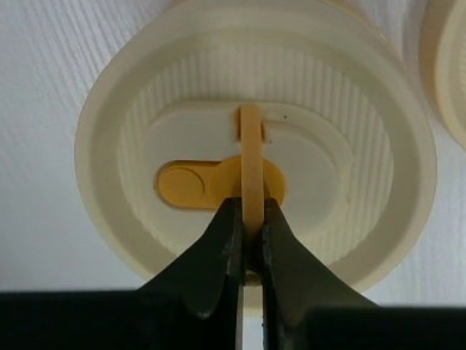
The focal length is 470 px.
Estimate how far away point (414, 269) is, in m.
0.26
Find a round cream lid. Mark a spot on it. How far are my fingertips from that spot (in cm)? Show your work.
Where the fingertips would meet: at (250, 209), depth ≈ 14.9 cm
Round cream lid: at (271, 41), depth ≈ 13.0 cm
Forward = object depth - fingertip depth = 13.0 - 14.9 = -1.9 cm
Right of the fingertips ≈ 0.6 cm
Down from the fingertips ≈ -4.9 cm
Total distance = √(forward² + right² + down²) = √((-1.9)² + 0.6² + (-4.9)²) = 5.3 cm
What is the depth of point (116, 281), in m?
0.27
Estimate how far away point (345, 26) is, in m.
0.13
